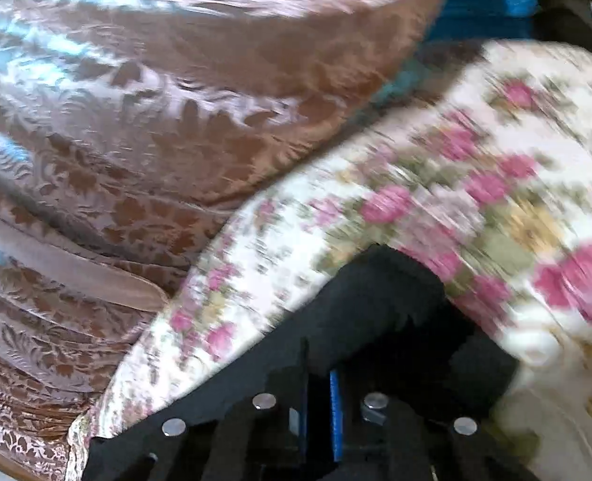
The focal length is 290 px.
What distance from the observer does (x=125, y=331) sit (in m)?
0.543

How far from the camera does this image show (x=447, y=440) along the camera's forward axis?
5.5 cm

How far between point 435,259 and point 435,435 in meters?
0.167

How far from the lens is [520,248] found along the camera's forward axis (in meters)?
0.155

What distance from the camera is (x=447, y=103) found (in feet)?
0.979

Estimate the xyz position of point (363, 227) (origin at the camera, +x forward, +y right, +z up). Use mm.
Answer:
(281, 67, 13)

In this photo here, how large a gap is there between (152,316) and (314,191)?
0.459 metres

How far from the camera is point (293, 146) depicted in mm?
403

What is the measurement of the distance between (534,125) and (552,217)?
115 millimetres

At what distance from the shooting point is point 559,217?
0.139 meters

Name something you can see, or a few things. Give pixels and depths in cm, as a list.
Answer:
- brown damask bedspread (126, 123): 32.7 cm

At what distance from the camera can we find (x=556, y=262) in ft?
0.418

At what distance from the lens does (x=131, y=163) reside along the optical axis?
40.2cm

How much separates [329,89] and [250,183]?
21.7 cm

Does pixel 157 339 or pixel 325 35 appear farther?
pixel 157 339

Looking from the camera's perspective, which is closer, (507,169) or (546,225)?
(546,225)

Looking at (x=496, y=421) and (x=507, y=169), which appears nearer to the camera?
(x=496, y=421)

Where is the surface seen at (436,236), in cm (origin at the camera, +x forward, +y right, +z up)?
(21.6, 11.4, 0.5)
